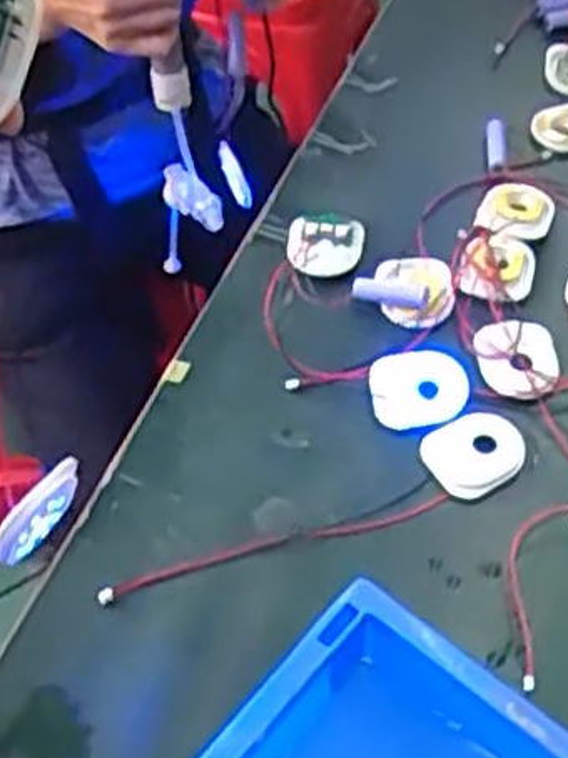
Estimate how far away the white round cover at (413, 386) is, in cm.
66.1
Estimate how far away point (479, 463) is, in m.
0.634
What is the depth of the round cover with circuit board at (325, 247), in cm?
75.8
